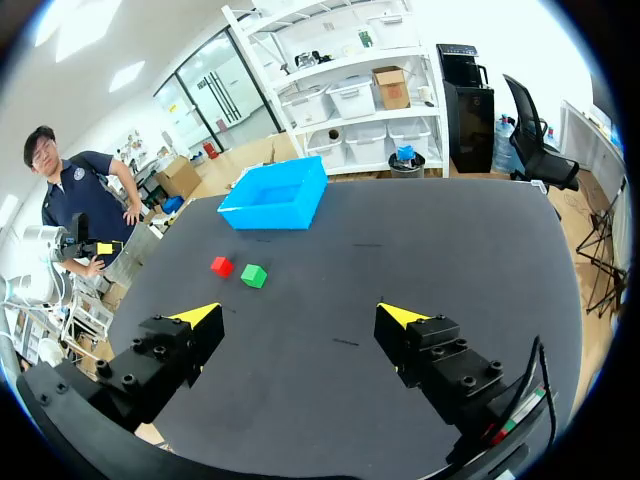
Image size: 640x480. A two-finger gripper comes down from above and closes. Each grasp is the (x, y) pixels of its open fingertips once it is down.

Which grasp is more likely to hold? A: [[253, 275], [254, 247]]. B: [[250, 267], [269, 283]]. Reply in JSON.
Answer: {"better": "B", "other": "finger_hits_object"}

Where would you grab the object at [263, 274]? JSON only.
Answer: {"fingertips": [[257, 262], [262, 292]]}

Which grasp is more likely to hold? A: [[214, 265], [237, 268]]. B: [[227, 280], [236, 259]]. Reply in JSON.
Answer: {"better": "A", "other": "slips"}

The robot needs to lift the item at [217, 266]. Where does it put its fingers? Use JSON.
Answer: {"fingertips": [[215, 278], [233, 258]]}

